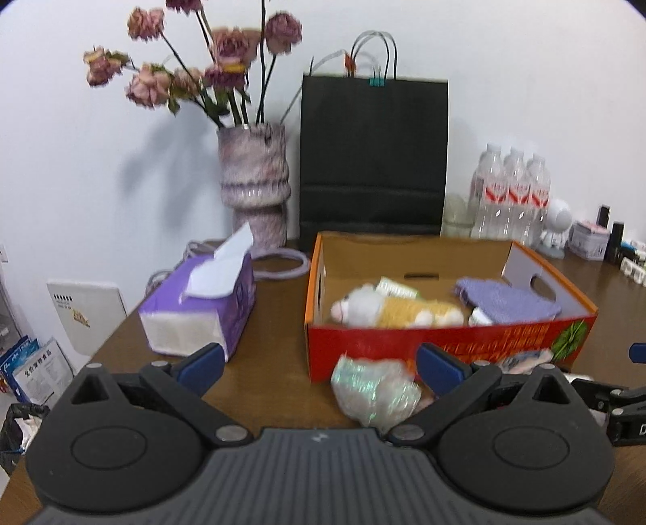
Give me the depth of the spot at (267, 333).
The spot at (267, 333) sits about 35.0 centimeters away.

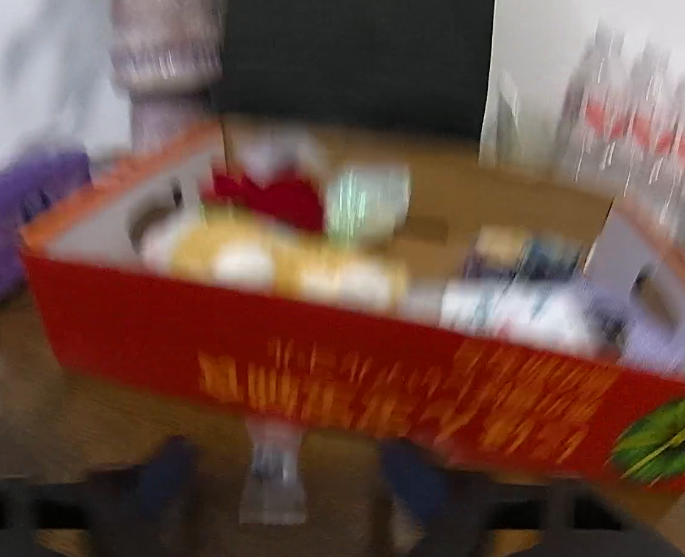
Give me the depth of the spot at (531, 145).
The spot at (531, 145) sits about 46.4 centimeters away.

